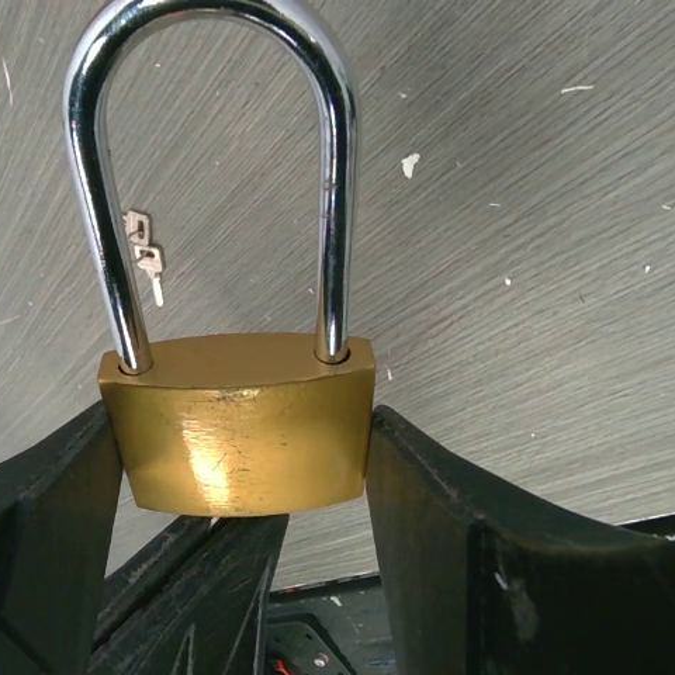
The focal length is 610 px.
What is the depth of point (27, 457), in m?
0.107
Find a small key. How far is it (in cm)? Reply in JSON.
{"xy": [148, 253], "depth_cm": 35.5}
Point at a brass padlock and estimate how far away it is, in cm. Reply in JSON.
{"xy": [238, 408], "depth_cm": 13.0}
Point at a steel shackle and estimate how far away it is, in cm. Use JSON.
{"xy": [110, 48], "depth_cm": 8.8}
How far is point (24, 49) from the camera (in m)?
0.329
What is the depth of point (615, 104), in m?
0.202
